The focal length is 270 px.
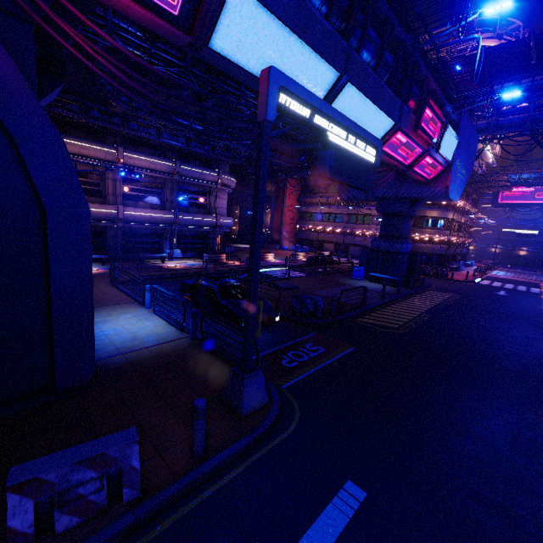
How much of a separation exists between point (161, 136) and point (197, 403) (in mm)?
22711

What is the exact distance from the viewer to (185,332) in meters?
10.2

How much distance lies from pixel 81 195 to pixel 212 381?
5.45 metres

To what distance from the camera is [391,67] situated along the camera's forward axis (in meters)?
11.6

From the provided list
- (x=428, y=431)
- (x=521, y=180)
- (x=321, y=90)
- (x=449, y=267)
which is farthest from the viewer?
(x=521, y=180)

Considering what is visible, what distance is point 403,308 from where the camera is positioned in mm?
16891

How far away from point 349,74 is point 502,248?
78909 millimetres

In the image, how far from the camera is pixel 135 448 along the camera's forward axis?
4.10 m

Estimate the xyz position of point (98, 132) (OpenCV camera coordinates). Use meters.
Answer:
(-13.84, -11.12, 21.77)

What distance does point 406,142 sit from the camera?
14.6 m

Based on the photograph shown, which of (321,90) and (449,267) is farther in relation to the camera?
(449,267)

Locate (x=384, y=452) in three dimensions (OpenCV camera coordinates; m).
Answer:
(2.34, 3.74, 5.60)

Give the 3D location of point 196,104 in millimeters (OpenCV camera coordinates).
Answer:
(-1989, -4416, 7191)

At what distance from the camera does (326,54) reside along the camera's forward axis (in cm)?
831

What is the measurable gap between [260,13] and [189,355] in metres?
9.43

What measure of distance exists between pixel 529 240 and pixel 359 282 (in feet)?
202

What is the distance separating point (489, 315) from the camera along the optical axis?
55.9 feet

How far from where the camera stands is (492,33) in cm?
2639

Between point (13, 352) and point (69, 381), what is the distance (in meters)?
1.27

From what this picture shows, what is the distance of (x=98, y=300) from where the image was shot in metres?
12.9

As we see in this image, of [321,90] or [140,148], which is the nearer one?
[321,90]

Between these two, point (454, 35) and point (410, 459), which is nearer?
point (410, 459)

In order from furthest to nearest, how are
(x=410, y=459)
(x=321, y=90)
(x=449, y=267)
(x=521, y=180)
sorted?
1. (x=521, y=180)
2. (x=449, y=267)
3. (x=321, y=90)
4. (x=410, y=459)
